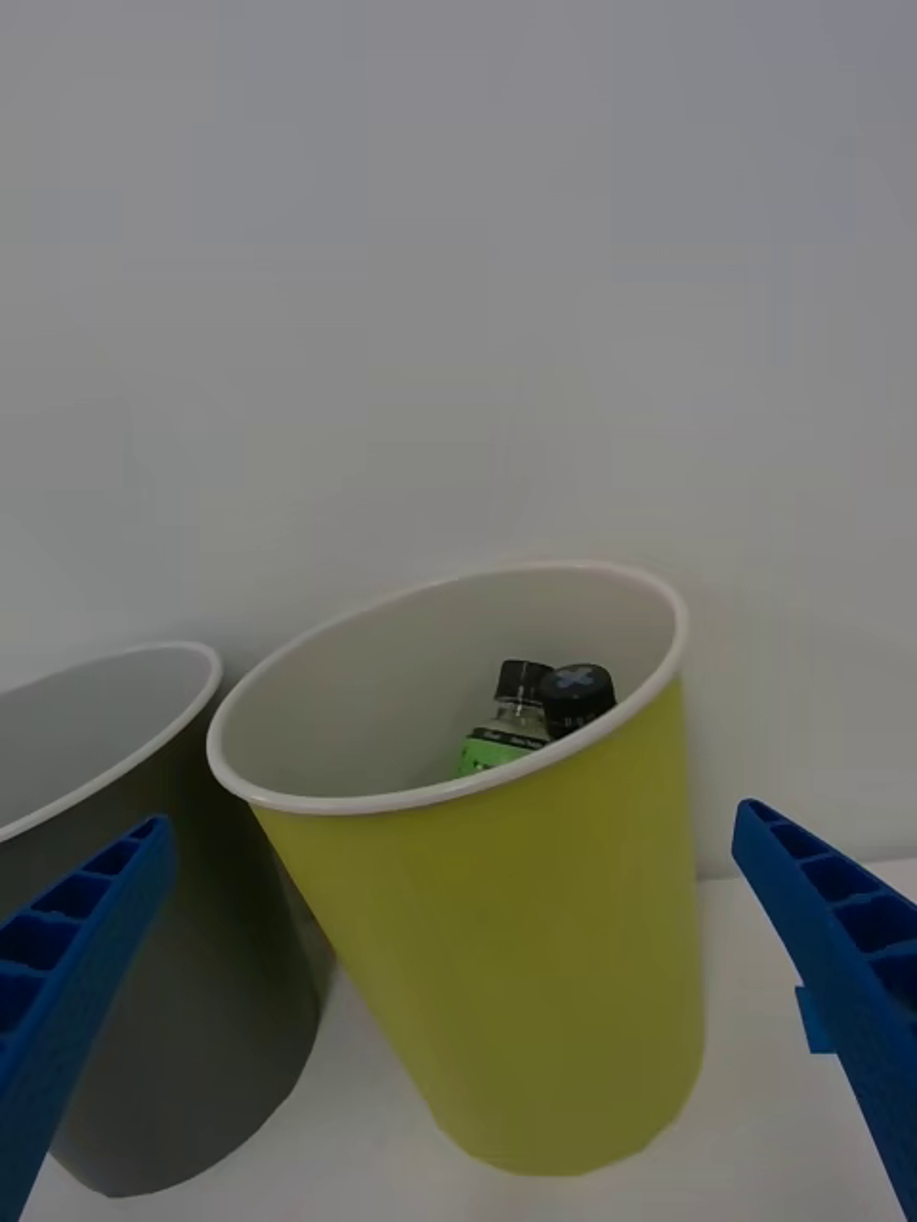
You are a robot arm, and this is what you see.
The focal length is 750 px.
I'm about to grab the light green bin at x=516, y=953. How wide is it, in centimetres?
about 16.2 centimetres
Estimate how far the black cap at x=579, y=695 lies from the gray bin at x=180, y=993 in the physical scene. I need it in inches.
about 9.3 inches
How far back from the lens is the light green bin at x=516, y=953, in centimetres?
about 26.9 centimetres
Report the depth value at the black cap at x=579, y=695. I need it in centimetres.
about 30.4 centimetres
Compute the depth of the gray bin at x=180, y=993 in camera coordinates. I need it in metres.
about 0.351 metres
